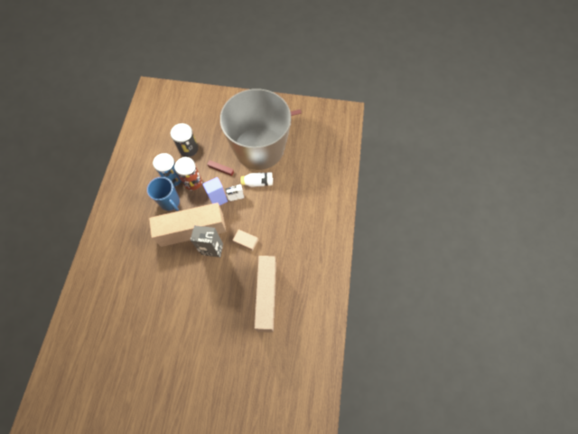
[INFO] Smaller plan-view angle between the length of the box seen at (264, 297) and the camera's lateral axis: 89°
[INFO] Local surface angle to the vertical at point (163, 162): 90°
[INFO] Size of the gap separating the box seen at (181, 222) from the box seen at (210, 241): 1.6 cm
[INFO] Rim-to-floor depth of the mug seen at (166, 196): 9.7 cm
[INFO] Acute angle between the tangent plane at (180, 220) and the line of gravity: 90°
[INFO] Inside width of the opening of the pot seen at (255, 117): 22.4 cm
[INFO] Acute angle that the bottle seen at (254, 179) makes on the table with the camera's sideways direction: 4°
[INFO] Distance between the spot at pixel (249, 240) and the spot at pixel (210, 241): 17.3 cm
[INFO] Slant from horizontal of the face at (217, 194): 89°
